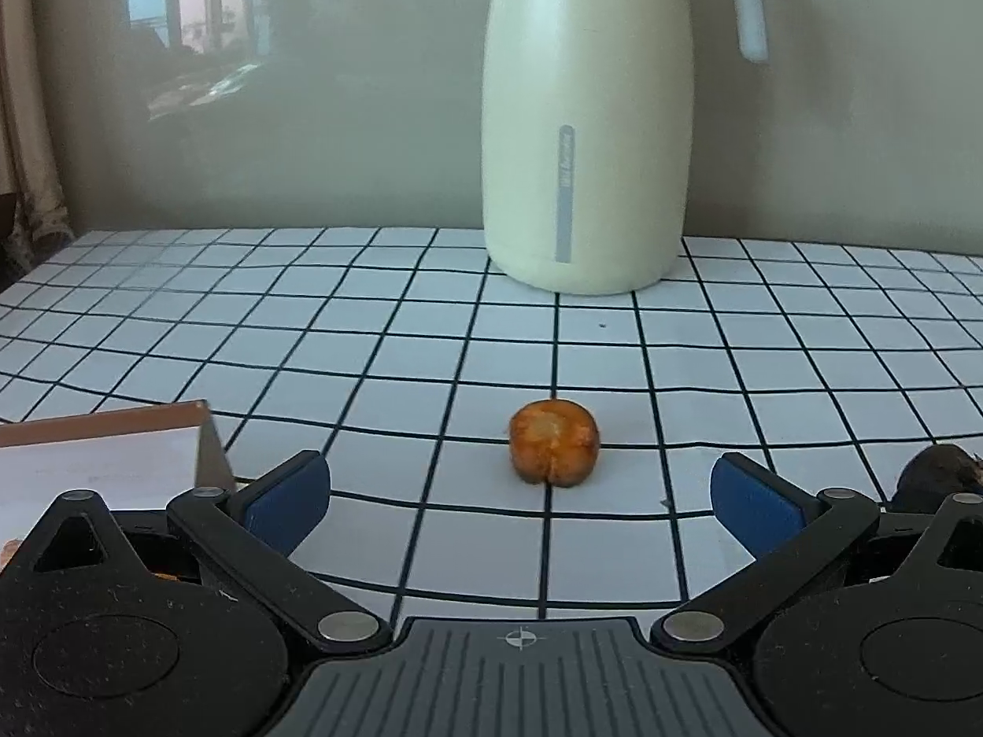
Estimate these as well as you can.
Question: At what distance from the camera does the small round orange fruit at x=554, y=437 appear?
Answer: approximately 8.4 in

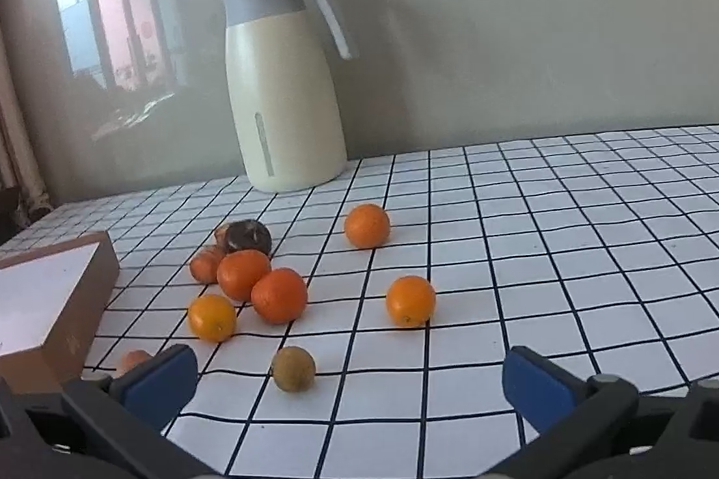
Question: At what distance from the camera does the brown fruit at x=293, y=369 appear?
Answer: approximately 9.9 in

